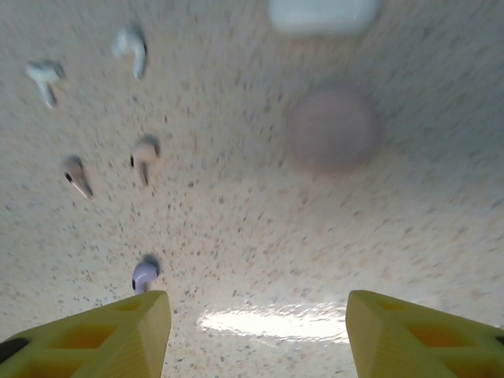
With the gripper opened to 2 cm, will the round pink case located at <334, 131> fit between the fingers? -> No
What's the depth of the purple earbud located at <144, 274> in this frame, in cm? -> It's roughly 21.4 cm from the lens.
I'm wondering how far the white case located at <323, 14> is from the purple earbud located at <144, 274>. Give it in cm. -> ~19.5 cm
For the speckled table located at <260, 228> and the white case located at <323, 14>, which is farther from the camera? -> The speckled table is further.
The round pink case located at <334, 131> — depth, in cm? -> It's 17.8 cm away.
